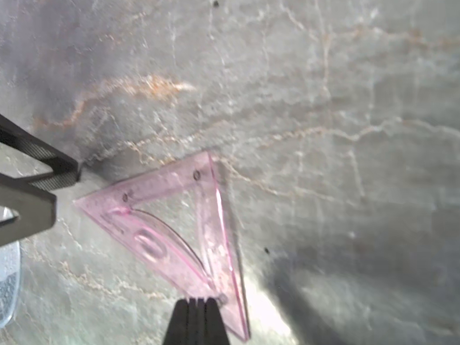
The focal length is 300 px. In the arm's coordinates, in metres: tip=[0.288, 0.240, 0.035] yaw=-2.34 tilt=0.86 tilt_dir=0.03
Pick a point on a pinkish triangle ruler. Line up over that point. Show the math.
Pinkish triangle ruler: at (208, 275)
Going straight down, the gripper lands at: (238, 294)
Error right in the picture: about -0.015 m
Error up in the picture: about 0.004 m
Picture right, in the arm's axes = (cos(yaw), sin(yaw)) = (cos(-2.34), sin(-2.34)) = (-0.696, -0.718)
Picture up, in the arm's axes = (-sin(yaw), cos(yaw)) = (0.718, -0.696)
Move = error right * picture right + error up * picture up = -0.015 * (-0.696, -0.718) + 0.004 * (0.718, -0.696) = (0.013, 0.008) m
Target = tip + move = (0.288, 0.240) + (0.013, 0.008) = (0.301, 0.248) m
Length of the move = sqrt(0.013^2 + 0.008^2) = 0.015 m
Lined up before moving (within 0.02 m)? 0.015 < 0.02, so yes
